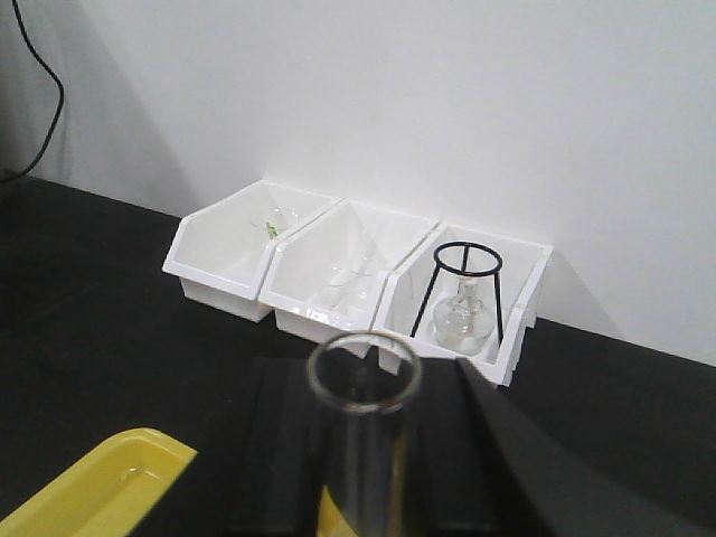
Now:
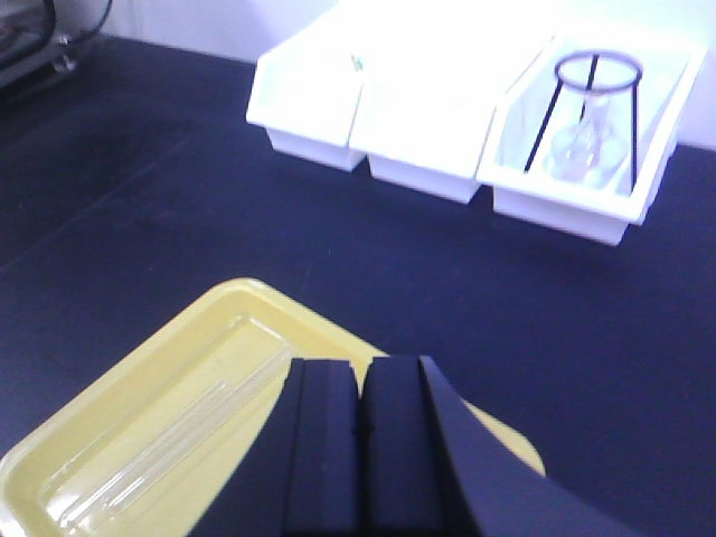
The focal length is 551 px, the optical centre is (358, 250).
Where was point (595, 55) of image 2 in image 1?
[467, 245]
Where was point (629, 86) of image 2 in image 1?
[492, 272]
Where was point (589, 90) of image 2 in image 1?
[462, 272]
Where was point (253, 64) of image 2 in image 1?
[176, 218]
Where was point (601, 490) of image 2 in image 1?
out of view
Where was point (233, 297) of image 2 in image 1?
[129, 446]
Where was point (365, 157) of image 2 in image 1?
[272, 310]
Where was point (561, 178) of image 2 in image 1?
[442, 342]
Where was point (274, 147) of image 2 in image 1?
[186, 295]
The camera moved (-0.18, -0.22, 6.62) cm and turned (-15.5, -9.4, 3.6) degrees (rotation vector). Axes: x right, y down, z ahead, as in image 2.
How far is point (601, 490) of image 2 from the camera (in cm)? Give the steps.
In image 1: out of view, so can't triangulate
Depth ≈ 38.6 cm
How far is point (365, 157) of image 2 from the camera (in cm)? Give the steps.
In image 1: (272, 310)
Lens distortion: small
Corrected for the turn = (272, 310) rotated by (15.5, 9.4, -3.6) degrees = (363, 162)
Parallax in y = 162 - 157 = 5 px, too small to triangulate
Depth ≈ 72.5 cm
